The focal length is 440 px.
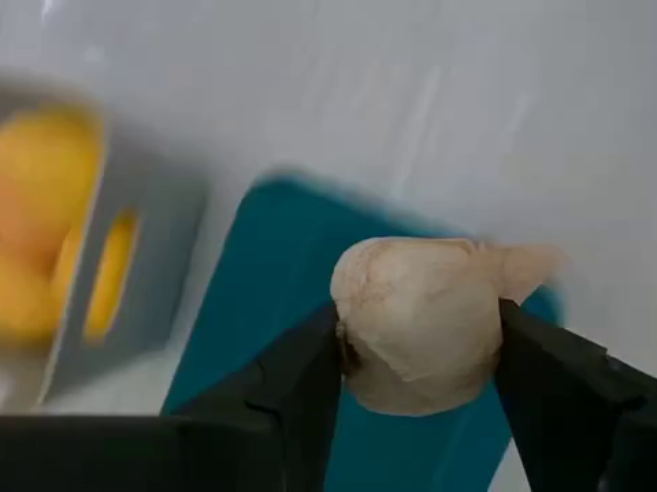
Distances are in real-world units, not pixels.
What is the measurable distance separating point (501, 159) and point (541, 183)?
0.023 metres

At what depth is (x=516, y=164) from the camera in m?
0.212

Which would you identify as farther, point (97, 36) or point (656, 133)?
point (97, 36)

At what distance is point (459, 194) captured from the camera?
22.0 centimetres

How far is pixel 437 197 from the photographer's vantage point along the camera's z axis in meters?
0.222

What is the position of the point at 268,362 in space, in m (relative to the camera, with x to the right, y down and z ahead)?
(-0.009, 0.019, 0.073)

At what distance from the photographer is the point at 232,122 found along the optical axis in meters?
0.257

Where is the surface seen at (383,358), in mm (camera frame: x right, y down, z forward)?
(12, 24, 93)

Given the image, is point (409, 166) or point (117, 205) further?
point (409, 166)

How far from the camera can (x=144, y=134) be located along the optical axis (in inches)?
10.72

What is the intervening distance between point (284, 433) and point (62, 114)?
20.0 cm

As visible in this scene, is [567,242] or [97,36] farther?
[97,36]

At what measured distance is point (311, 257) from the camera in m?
0.175

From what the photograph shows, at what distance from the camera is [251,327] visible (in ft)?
0.593

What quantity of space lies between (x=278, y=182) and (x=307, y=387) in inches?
4.58

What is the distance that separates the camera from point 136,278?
0.221 m

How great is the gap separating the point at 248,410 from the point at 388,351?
4.1cm
